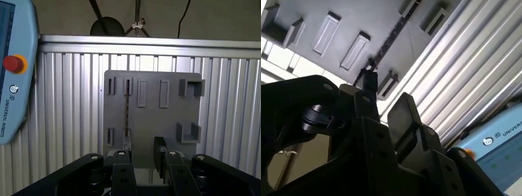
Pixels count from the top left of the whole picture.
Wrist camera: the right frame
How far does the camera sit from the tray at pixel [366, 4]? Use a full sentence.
The image puts the tray at pixel [366, 4] at a depth of 301 mm.
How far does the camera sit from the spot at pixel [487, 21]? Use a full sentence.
The image puts the spot at pixel [487, 21] at a depth of 333 mm.
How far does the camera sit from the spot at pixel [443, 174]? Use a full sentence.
The image puts the spot at pixel [443, 174] at a depth of 85 mm.
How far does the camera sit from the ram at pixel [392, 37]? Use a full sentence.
The image puts the ram at pixel [392, 37] at a depth of 324 mm.
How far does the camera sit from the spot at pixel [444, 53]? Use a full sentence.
The image puts the spot at pixel [444, 53] at a depth of 350 mm.
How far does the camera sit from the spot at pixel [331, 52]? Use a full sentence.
The image puts the spot at pixel [331, 52] at a depth of 326 mm.
